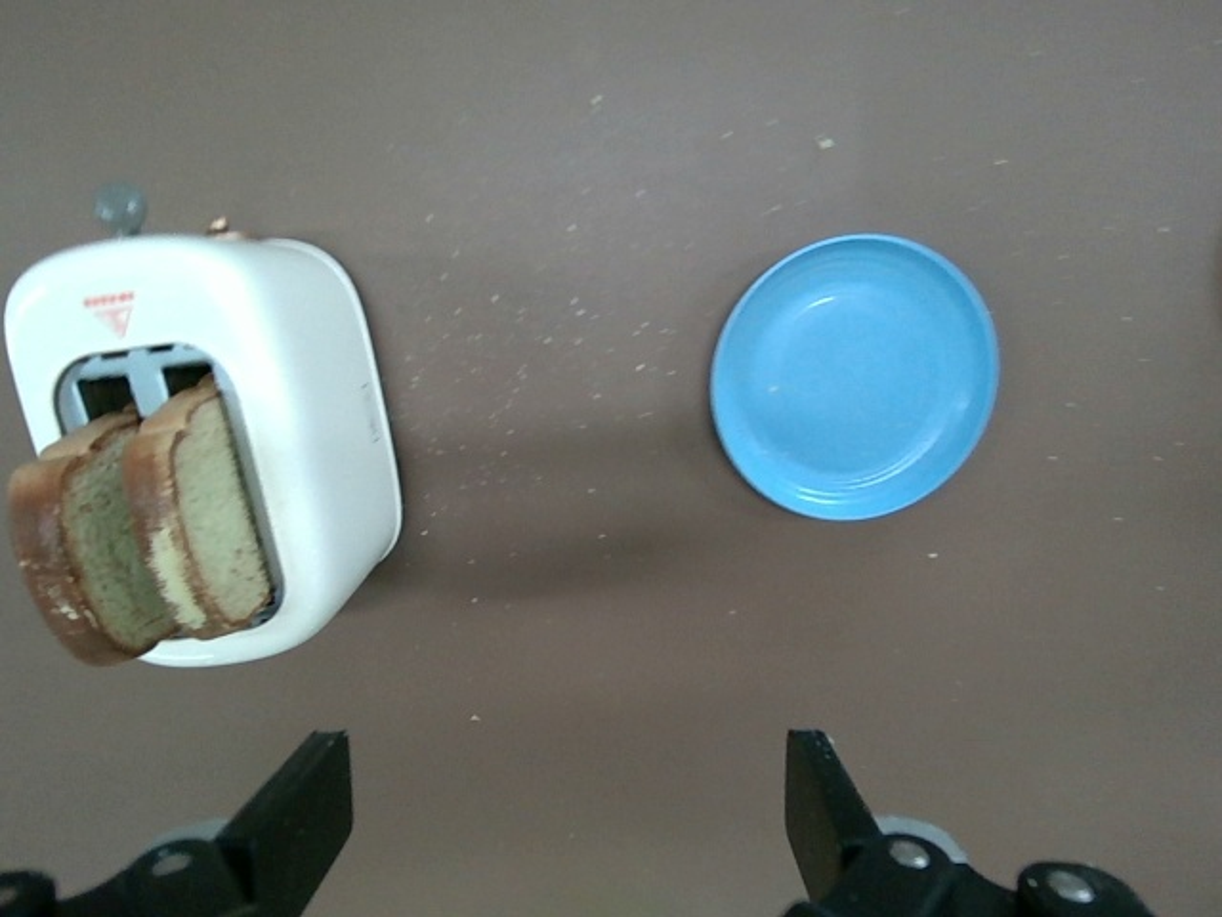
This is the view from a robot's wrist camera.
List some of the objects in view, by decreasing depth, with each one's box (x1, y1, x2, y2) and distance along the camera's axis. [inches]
blue plate: [710, 235, 999, 520]; 20.6 in
white toaster: [6, 235, 403, 667]; 14.6 in
bread slice: [122, 376, 271, 638]; 12.4 in
bread slice: [8, 409, 178, 665]; 12.2 in

